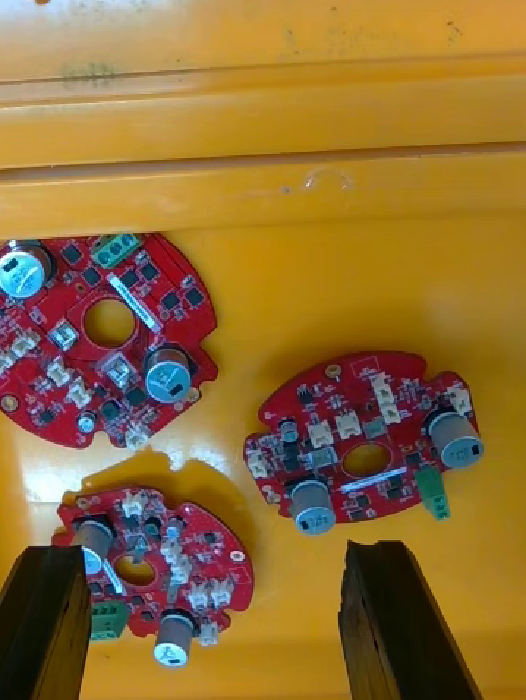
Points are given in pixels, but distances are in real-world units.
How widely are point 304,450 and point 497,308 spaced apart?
92 millimetres

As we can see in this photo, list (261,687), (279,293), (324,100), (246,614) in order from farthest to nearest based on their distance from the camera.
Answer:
(261,687) > (246,614) > (279,293) > (324,100)

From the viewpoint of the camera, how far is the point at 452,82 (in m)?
0.126

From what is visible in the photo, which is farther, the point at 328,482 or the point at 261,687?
the point at 261,687

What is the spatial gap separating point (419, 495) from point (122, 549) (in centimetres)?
13.1

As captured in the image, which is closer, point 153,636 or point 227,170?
point 227,170

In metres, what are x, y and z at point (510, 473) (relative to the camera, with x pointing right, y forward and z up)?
(0.106, 0.261, -0.052)

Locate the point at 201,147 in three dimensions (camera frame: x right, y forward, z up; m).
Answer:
(-0.014, 0.129, 0.047)

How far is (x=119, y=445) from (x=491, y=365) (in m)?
0.150

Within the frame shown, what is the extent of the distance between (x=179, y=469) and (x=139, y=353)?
0.198 ft

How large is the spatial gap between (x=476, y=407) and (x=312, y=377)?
0.241 ft

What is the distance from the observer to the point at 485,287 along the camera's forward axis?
0.220 meters

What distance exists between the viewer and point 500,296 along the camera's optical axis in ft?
0.728

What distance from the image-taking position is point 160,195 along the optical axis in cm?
13.4

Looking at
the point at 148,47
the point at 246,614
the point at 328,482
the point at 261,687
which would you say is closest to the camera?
the point at 148,47

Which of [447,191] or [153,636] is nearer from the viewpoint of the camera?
[447,191]

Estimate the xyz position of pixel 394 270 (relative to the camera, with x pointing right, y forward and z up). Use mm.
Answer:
(48, 215, 30)

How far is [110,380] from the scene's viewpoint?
219 mm

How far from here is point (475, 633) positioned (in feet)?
1.001

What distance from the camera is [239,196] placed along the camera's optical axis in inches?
5.33

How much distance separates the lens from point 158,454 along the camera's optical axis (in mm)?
247

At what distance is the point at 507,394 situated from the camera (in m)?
0.242
